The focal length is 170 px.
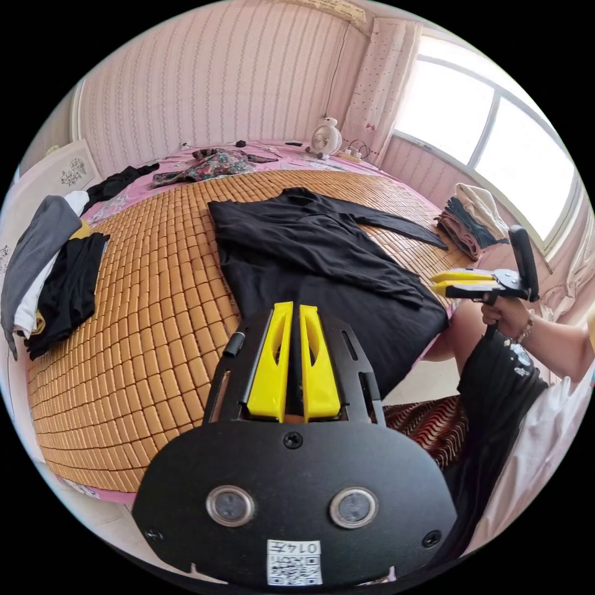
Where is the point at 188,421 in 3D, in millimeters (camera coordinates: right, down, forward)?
(-154, 165, 178)

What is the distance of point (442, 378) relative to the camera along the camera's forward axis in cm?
89.5

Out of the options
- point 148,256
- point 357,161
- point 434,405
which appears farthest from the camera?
point 357,161

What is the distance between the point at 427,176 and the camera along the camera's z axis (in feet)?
3.91

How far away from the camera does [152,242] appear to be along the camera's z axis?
33.9cm

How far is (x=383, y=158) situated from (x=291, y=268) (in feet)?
7.11

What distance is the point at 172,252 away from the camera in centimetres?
33.1

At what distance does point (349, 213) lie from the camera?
50.7 centimetres

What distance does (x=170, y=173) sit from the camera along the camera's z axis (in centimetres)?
58.2

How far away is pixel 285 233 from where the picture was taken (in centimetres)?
36.8

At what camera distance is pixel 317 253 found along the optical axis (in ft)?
1.19

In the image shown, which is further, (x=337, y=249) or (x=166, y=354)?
(x=337, y=249)

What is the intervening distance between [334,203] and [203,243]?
457mm

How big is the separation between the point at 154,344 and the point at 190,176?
719 mm

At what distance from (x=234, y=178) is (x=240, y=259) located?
565 mm

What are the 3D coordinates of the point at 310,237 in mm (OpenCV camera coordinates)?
(23, -146, 375)

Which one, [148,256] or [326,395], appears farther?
[148,256]

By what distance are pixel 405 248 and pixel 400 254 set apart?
0.06 meters

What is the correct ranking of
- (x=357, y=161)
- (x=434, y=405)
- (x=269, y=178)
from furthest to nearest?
1. (x=357, y=161)
2. (x=269, y=178)
3. (x=434, y=405)

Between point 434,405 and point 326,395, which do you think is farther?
point 434,405

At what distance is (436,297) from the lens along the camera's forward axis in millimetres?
387

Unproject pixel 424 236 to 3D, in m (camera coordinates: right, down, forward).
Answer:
(0.502, -0.267, 0.565)

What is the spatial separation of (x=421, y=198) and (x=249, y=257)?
1.33m
